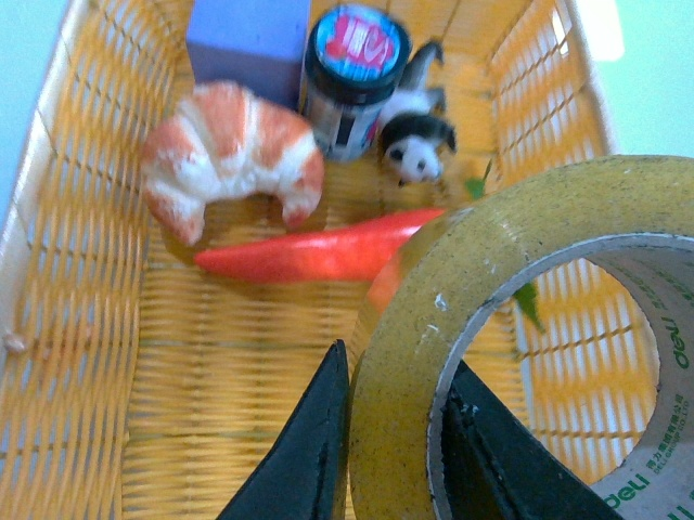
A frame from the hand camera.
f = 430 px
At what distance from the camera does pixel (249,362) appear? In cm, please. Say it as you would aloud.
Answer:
twenty-four centimetres
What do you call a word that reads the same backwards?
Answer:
A palindrome
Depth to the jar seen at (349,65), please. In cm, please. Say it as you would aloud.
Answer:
twenty-one centimetres
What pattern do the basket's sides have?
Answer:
Slats with long narrow gaps
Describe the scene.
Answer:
A yellow slatted plastic basket holds several small items, including a toy croissant, a red chili pepper, a panda figure, a small jar and a purple block. In the foreground, a dark gripper is at a large roll of clear tape. The basket rests on a pale bluish surface.
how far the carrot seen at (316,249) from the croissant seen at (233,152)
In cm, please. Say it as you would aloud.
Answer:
seven centimetres
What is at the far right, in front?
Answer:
A roll of tape
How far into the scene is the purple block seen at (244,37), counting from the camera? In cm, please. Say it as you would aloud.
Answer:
twenty-three centimetres
